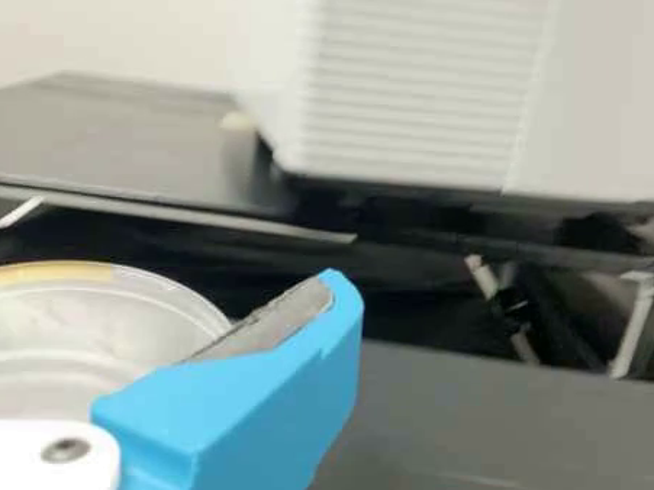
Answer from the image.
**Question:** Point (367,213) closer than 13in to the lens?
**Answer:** No

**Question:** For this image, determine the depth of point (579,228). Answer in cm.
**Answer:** It's roughly 46.7cm from the lens.

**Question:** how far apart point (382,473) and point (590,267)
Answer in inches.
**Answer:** Straight line: 11.0in.

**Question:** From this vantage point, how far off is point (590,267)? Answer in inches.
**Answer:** Estimated at 16.8in.

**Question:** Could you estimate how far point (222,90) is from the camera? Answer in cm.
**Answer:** The camera is 98.4cm from point (222,90).

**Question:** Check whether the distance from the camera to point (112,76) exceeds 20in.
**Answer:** Yes

